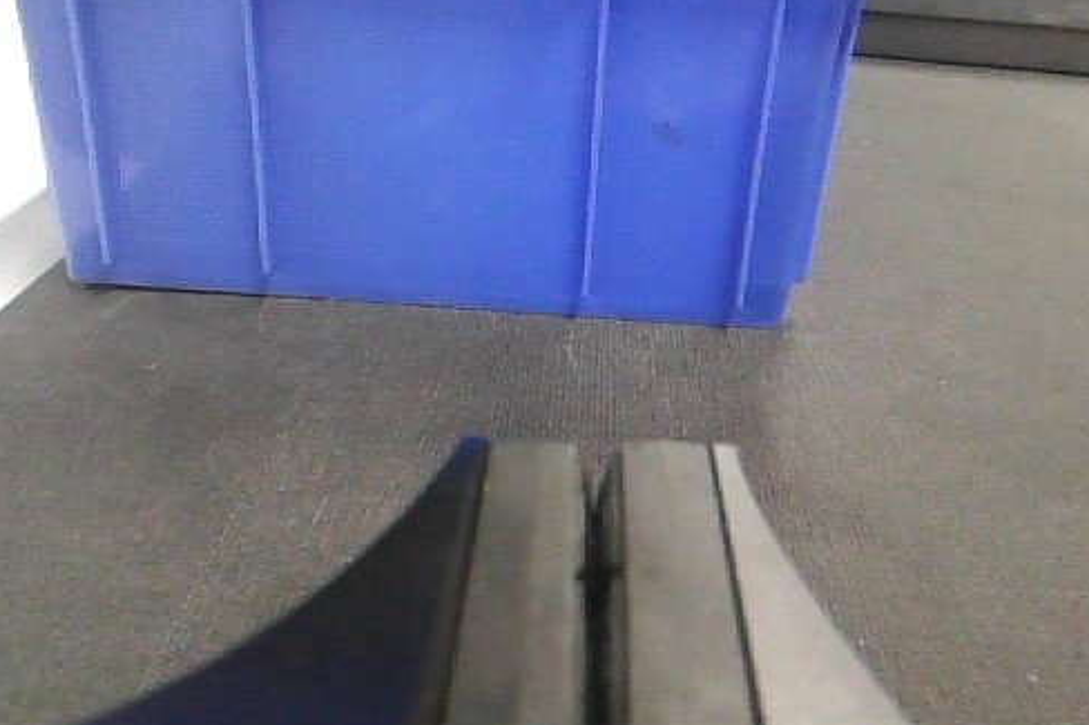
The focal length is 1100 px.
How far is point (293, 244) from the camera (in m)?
0.469
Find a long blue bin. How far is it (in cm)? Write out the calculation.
Position in the image: (367, 63)
Opposite edges: (27, 41), (842, 94)
Apparent span = √((842 - 27)² + (94 - 41)²) = 817 px
Actual span ≈ 32.1 cm
Depth = focal length × actual span / apparent span = 1100 × 32.1 / 817 = 43.2 cm
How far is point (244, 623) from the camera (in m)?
0.299
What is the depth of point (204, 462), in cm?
36.6
